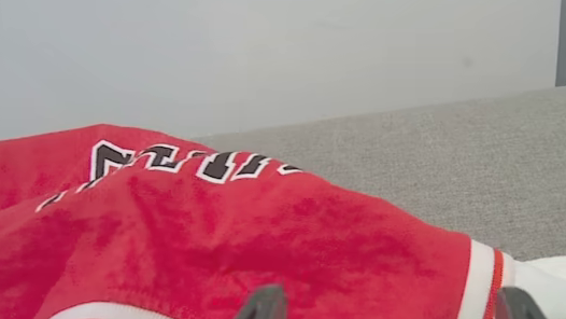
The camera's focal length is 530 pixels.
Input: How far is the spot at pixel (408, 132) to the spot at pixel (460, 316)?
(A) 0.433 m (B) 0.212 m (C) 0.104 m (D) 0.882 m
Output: (B)
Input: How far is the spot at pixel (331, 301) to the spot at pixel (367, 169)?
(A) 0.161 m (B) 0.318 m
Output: (A)
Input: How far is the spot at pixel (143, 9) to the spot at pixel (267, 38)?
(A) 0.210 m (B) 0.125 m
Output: (B)
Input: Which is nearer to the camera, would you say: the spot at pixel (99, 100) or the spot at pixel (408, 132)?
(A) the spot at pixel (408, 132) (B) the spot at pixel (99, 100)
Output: (A)
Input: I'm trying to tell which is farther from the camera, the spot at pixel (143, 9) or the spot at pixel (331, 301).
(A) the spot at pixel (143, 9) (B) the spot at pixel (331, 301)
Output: (A)
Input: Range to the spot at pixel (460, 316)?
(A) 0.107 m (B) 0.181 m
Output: (B)
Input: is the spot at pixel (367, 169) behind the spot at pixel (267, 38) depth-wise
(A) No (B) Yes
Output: (A)
